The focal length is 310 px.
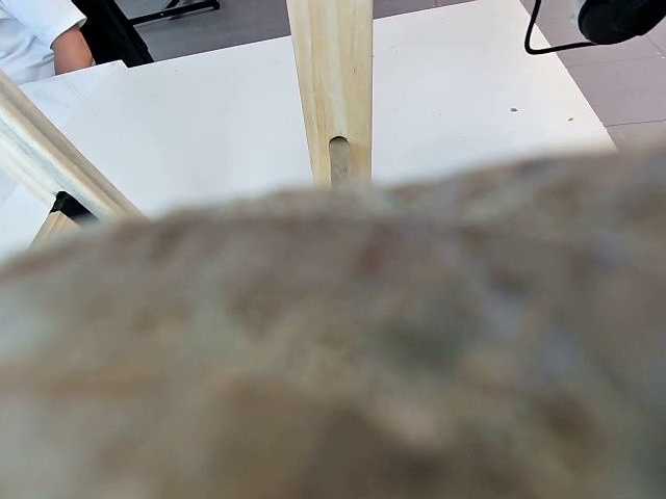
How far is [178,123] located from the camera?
484 millimetres

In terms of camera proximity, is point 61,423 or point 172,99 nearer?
point 61,423

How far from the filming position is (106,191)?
0.146 metres

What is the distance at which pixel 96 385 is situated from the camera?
77mm

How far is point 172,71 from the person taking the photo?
58.9cm

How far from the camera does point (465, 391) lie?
68 millimetres

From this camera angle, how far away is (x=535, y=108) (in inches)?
14.37

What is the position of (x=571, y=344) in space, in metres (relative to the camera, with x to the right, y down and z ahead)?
(0.060, 0.020, 0.084)

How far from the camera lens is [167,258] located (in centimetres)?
11.6

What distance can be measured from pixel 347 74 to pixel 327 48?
11mm

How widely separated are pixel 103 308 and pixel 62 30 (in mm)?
1151

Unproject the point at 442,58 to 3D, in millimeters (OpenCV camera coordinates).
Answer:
(141, -303, 456)

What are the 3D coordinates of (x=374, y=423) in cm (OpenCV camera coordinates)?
(0.6, 3.0, 6.1)

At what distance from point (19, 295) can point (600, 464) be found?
0.166 metres

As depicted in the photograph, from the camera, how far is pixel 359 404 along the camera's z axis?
6.4cm

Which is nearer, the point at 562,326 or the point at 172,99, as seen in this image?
the point at 562,326

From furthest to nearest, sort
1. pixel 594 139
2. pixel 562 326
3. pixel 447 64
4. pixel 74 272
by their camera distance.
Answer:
1. pixel 447 64
2. pixel 594 139
3. pixel 74 272
4. pixel 562 326

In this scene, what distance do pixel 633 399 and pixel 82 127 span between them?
2.413 feet

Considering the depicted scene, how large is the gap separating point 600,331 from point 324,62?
0.125 m

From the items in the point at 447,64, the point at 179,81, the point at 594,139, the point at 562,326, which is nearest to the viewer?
the point at 562,326

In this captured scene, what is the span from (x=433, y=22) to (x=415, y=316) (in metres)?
0.613

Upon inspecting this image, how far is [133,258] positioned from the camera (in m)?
0.117

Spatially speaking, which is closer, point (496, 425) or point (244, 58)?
point (496, 425)
